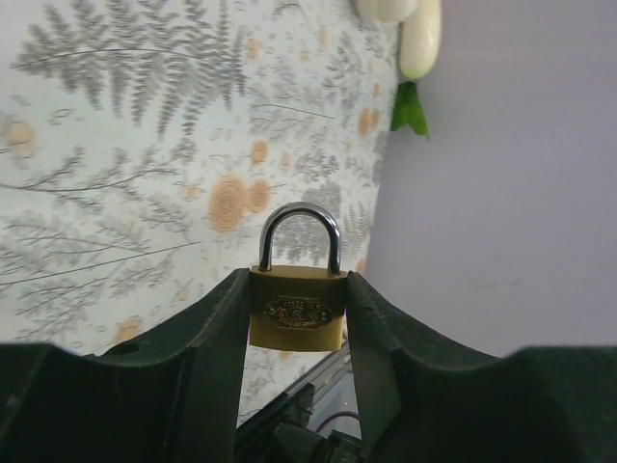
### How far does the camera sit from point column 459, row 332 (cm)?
61.4cm

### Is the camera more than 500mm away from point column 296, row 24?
No

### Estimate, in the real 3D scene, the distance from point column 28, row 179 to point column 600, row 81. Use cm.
64.3cm

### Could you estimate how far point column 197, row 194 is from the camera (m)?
0.272m

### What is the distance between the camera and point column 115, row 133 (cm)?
20.8cm

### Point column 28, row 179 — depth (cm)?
17.5cm

